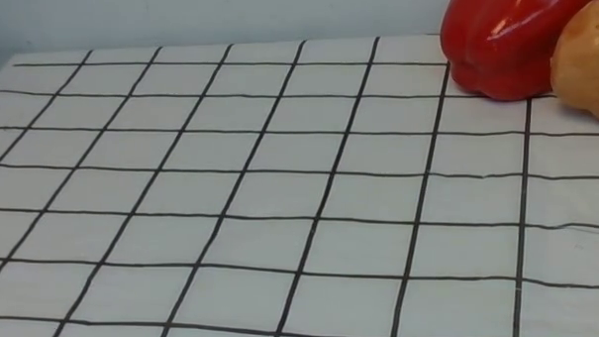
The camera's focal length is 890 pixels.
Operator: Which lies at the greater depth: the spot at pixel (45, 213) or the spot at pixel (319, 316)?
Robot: The spot at pixel (45, 213) is farther.
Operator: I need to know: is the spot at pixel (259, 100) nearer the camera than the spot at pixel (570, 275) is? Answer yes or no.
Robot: No
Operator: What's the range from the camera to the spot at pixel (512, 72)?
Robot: About 44.8 centimetres.
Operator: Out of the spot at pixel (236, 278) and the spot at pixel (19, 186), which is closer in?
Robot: The spot at pixel (236, 278) is closest.
